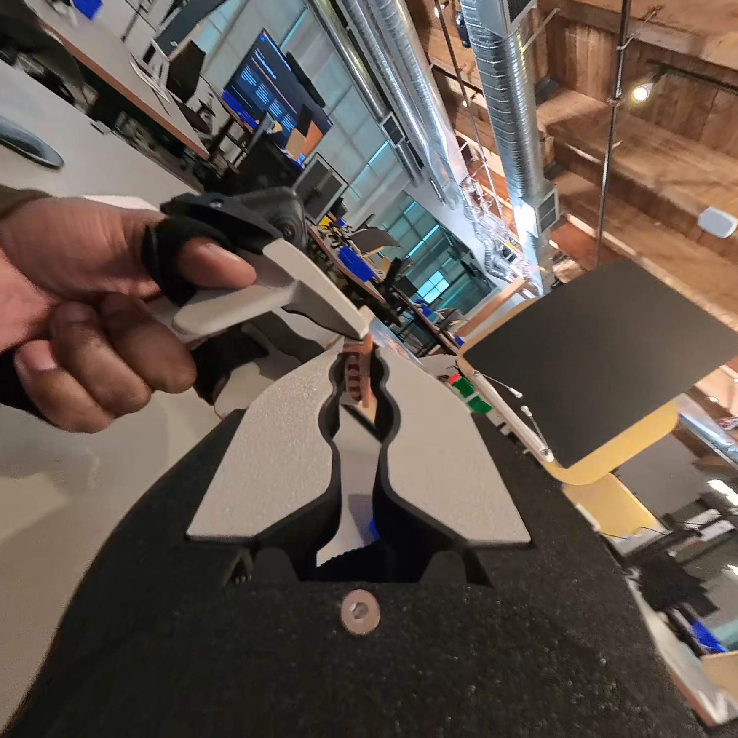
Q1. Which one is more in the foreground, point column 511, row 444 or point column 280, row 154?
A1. Point column 511, row 444

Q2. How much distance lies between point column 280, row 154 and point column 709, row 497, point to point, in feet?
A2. 10.1 feet

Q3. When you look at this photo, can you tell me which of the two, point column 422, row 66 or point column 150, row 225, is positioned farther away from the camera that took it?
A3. Point column 422, row 66

